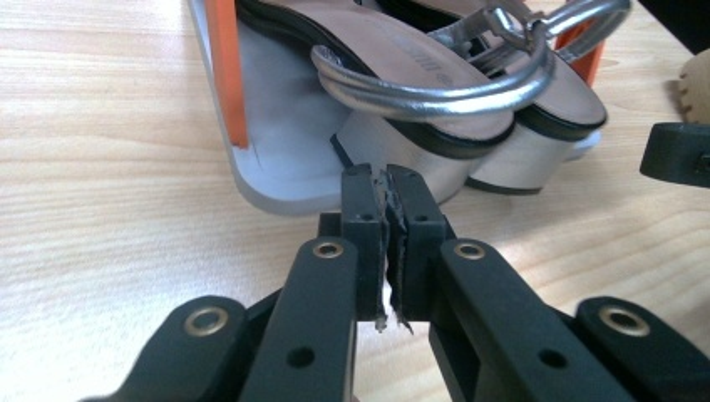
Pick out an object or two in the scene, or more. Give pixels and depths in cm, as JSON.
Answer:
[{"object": "sandal heels", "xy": [468, 153], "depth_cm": 12.6}]

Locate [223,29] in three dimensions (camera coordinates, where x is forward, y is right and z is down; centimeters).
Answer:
(13.4, -4.9, -6.4)

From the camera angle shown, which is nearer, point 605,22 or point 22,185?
point 22,185

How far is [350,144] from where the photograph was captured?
0.524 feet

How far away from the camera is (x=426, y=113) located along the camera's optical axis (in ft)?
0.322

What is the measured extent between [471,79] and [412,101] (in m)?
0.048

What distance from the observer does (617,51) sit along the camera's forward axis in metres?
0.349

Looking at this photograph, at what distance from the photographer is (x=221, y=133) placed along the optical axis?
169 mm

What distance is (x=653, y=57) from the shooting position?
367 millimetres

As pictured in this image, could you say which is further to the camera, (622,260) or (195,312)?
(622,260)

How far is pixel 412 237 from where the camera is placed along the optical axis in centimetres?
8.1

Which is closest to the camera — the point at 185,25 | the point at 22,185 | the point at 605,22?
the point at 22,185

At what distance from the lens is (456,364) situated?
0.228 ft

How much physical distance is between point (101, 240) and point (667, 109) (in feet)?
1.385

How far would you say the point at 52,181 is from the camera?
0.447 ft

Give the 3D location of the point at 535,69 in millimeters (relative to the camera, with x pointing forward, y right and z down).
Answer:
(103, 52, -38)

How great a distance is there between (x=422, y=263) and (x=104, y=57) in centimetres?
18.2

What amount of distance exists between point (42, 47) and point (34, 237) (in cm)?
9.6
